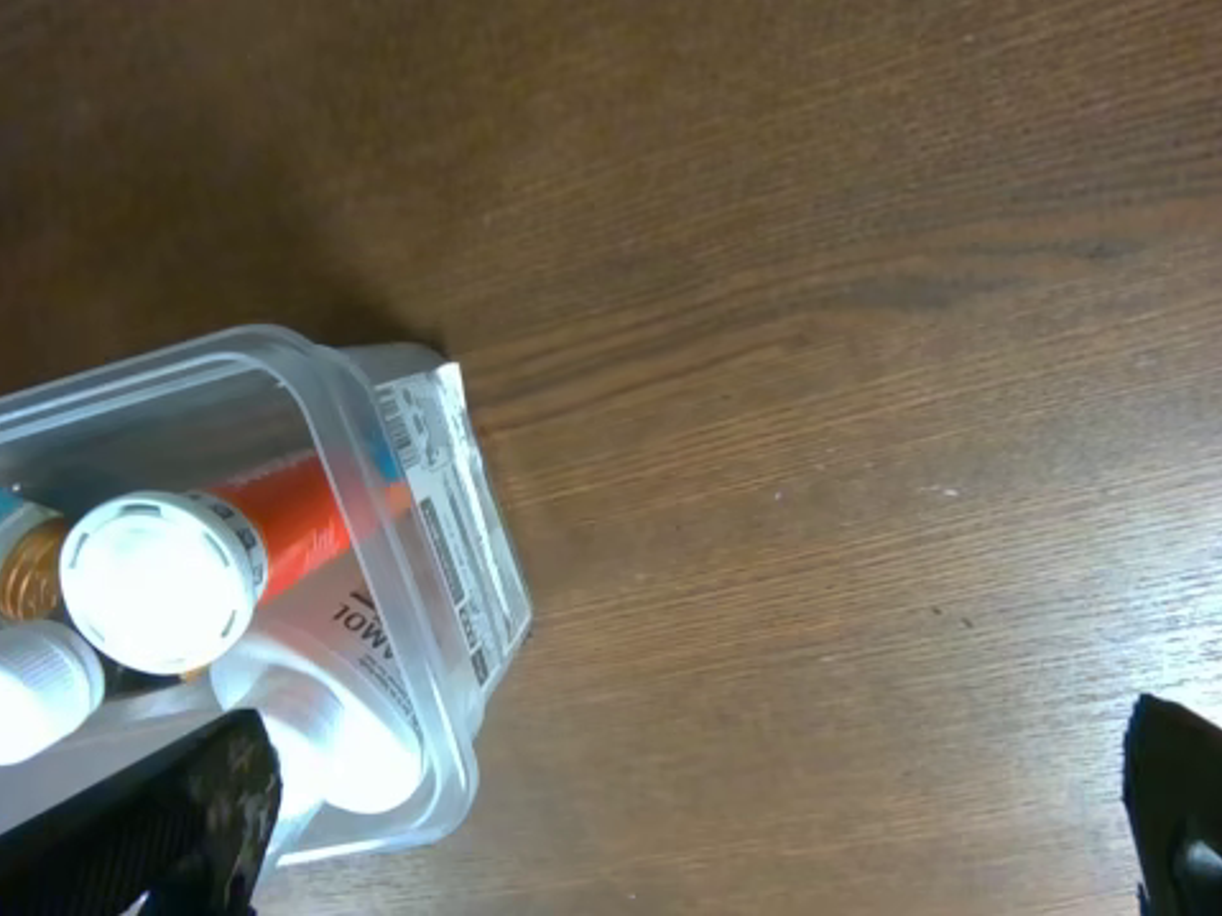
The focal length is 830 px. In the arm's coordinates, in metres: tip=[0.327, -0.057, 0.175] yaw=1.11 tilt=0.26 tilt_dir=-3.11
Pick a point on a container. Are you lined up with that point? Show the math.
Container: pixel (202, 409)
Where the gripper would land: (741, 449)
Gap right in the picture ~ -0.195 m
Gap up in the picture ~ 0.009 m
Picture right, in the arm's axes = (cos(yaw), sin(yaw)) = (cos(1.11), sin(1.11)) = (0.445, 0.896)
Picture up, in the arm's axes = (-sin(yaw), cos(yaw)) = (-0.896, 0.445)
Move = gap right * picture right + gap up * picture up = -0.195 * (0.445, 0.896) + 0.009 * (-0.896, 0.445) = (-0.095, -0.171) m
New position = tip + move = (0.327, -0.057) + (-0.095, -0.171) = (0.232, -0.228) m
Distance to move = sqrt((-0.095)**2 + (-0.171)**2) = 0.196 m
Lined up (within 0.02 m)? 0.196 >= 0.02, so no
